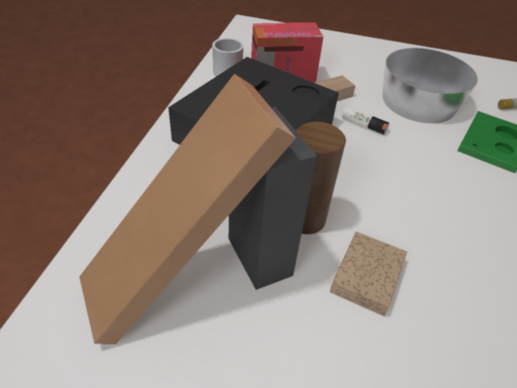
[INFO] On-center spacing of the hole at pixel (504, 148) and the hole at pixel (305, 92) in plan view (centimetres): 21 cm
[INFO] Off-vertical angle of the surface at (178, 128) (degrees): 0 degrees
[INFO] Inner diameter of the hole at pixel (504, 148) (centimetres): 2 cm
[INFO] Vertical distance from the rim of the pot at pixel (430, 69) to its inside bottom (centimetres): 4 cm
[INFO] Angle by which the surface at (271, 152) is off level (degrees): 90 degrees
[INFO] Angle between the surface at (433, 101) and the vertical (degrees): 9 degrees
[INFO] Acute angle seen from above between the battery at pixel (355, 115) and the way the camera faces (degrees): 59 degrees
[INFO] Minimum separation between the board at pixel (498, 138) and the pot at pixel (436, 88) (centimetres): 2 cm
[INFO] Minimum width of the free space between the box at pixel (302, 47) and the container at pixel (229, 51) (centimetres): 1 cm
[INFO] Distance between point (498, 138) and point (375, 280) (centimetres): 25 cm
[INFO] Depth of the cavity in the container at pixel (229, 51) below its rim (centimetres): 3 cm
